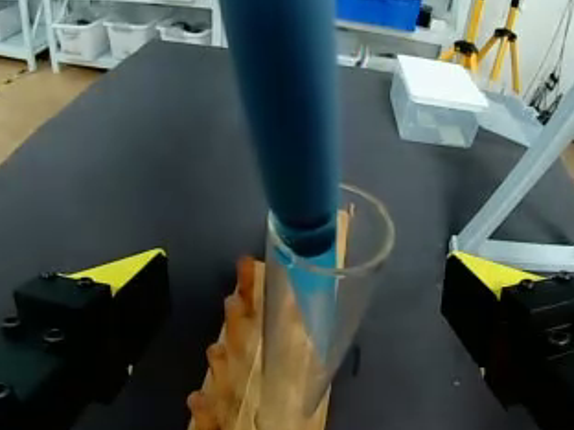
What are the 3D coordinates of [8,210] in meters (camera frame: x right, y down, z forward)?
(-0.271, 0.014, 0.311)

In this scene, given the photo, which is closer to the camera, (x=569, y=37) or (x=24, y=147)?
(x=24, y=147)

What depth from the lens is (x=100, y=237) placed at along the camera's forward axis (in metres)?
0.310

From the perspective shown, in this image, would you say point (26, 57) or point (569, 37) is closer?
point (569, 37)

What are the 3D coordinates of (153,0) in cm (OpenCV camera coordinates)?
(-68.0, -101.2, 161.5)

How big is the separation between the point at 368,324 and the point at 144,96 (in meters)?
0.402

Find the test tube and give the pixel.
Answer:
(315, 337)

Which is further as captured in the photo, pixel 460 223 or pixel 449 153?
pixel 449 153

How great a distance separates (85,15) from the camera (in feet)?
6.576

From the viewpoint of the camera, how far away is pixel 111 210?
33.5 centimetres

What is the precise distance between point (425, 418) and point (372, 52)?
203.7 centimetres

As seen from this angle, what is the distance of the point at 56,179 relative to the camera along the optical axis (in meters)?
0.350

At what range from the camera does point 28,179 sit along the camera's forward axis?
0.344 metres

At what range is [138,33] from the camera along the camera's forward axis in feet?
5.970

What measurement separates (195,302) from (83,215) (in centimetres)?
13.9

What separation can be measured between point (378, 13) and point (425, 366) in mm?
1590

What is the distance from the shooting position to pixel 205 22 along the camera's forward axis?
1934mm

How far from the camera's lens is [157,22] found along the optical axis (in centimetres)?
184.6
